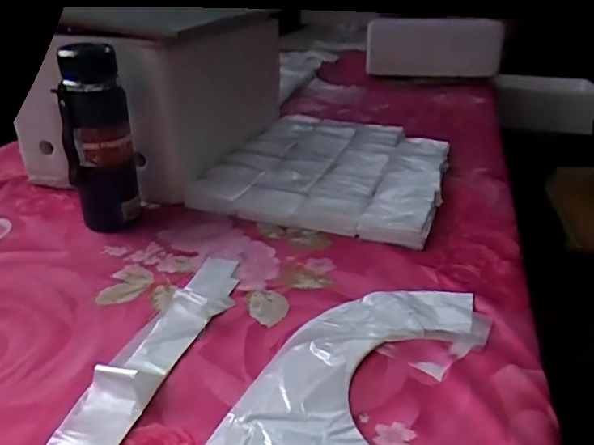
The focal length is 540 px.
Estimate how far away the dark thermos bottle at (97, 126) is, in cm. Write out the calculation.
Edges: (80, 42), (112, 232)
Physical size ≈ 24.7 cm
Apparent size = sqrt((112 - 80)^2 + (232 - 42)^2) = 193 px
Distance = focal length * physical size / apparent size = 540 * 24.7 / 193 = 69.1 cm
